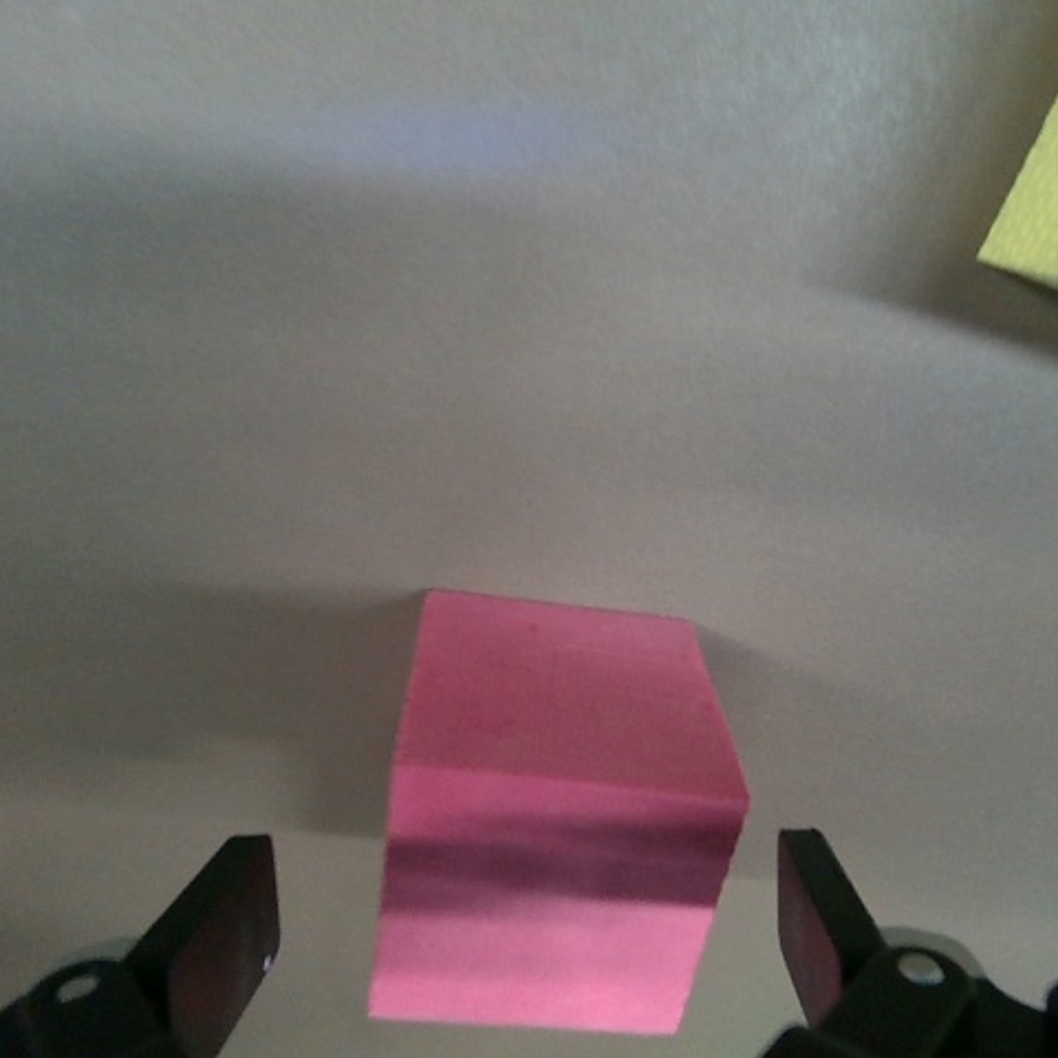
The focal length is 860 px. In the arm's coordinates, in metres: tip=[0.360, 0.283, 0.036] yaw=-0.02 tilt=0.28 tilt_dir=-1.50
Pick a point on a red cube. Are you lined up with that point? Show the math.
Red cube: at (547, 805)
Spot straight below the gripper: (528, 843)
Gap right in the image ≈ 0.005 m
Gap up in the image ≈ 0.024 m
Image right, in the arm's axes = (cos(yaw), sin(yaw)) = (cos(-0.02), sin(-0.02)) = (1.000, -0.020)
Image up, in the arm's axes = (-sin(yaw), cos(yaw)) = (0.020, 1.000)
Move = gap right × image right + gap up × image up = 0.005 × (1.000, -0.020) + 0.024 × (0.020, 1.000) = (0.005, 0.024) m
New position = tip + move = (0.360, 0.283) + (0.005, 0.024) = (0.365, 0.307) m
Length of the move = √(0.005² + 0.024²) = 0.025 m
Lined up (within 0.02 m)? 0.025 ≥ 0.02, so no
